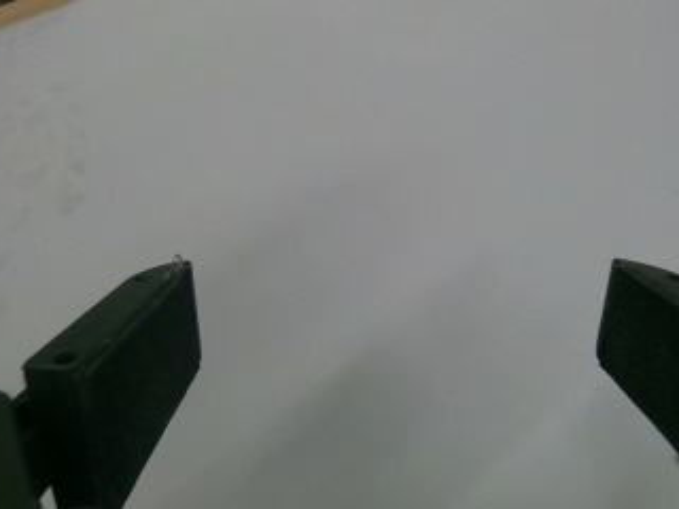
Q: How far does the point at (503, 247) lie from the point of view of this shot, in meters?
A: About 0.169 m.
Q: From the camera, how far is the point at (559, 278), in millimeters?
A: Roughly 159 mm.
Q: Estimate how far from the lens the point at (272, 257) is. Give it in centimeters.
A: Around 17.7 cm.
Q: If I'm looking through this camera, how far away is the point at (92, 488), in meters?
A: Roughly 0.063 m from the viewpoint.
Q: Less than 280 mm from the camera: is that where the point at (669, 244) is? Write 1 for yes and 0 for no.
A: 1
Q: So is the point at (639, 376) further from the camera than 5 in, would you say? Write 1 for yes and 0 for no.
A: 0
